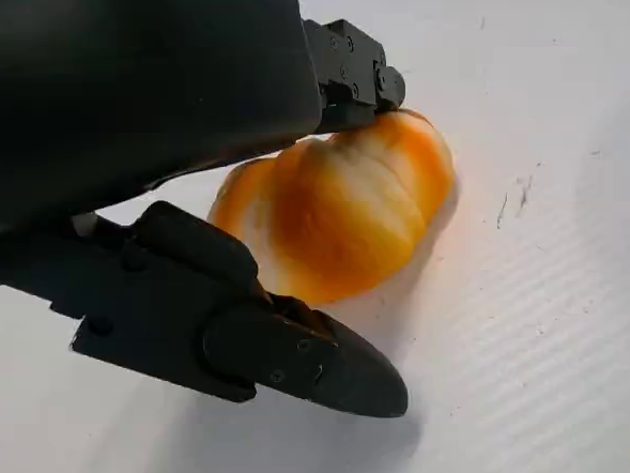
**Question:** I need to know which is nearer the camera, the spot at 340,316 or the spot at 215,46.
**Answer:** It's the spot at 215,46.

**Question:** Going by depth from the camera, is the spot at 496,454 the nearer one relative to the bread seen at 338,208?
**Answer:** Yes

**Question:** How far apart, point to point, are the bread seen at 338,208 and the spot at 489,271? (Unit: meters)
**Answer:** Somewhere around 0.059 metres.

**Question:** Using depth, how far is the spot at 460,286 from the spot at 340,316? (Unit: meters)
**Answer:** Close to 0.045 metres.

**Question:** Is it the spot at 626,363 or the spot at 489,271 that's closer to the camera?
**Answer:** Going with the spot at 626,363.

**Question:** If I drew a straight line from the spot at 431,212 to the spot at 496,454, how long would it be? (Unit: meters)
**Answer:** Around 0.082 metres, point to point.

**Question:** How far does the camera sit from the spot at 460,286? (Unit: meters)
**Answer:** Around 0.148 metres.

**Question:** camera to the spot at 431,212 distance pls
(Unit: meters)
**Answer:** 0.156 metres from the camera.

